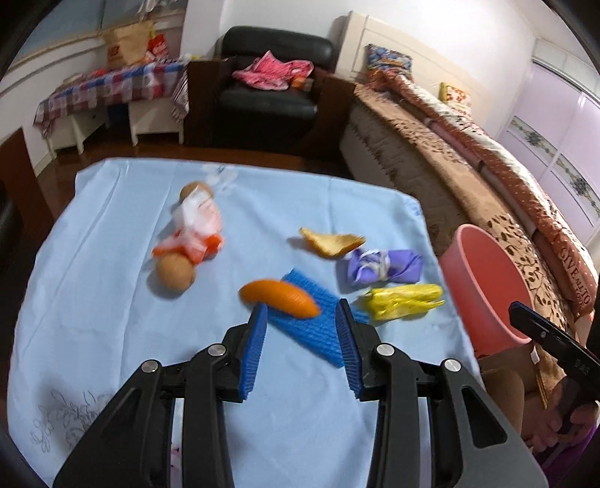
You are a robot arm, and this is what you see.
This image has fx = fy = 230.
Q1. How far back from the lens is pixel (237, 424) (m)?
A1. approximately 0.127 metres

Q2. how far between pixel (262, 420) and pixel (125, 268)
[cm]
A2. approximately 18.4 centimetres

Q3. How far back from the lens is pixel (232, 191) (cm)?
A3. approximately 27.2 centimetres

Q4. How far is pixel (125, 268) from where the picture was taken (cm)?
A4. approximately 17.8 centimetres

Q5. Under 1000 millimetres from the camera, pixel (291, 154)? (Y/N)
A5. N

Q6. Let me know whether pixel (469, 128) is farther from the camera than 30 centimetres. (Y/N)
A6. Y

